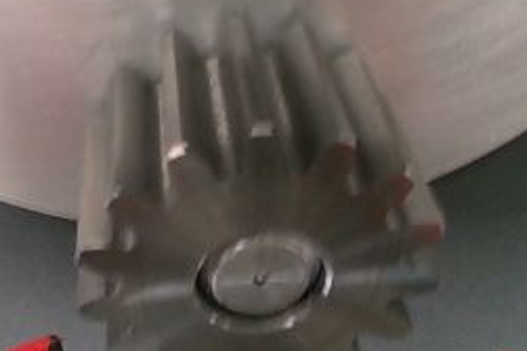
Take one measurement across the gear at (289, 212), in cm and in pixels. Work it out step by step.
Actual size ≈ 3.7 cm
Edges: (85, 192), (442, 228)
Size in the image = √((442 - 85)² + (228 - 192)²) = 359 px
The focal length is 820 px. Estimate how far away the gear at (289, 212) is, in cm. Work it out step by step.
Distance from the camera = focal length × actual size / size in the image = 820 × 3.7 / 359 = 8.5 cm
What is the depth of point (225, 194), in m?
0.080
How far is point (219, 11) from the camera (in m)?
0.102
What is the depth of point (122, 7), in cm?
10.1
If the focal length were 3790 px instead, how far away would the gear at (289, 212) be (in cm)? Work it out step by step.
Distance from the camera = focal length × actual size / size in the image = 3790 × 3.7 / 359 = 39.1 cm
